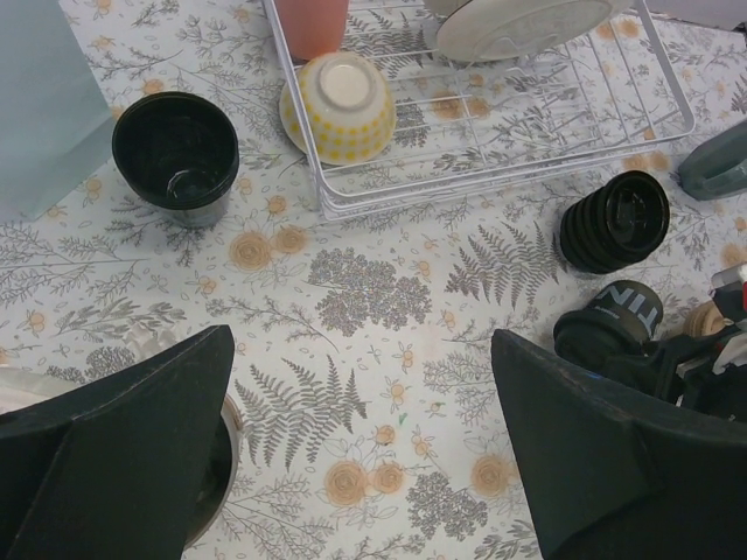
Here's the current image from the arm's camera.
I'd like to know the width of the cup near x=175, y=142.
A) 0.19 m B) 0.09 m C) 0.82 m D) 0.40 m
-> B
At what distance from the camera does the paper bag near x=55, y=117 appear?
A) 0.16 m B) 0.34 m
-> B
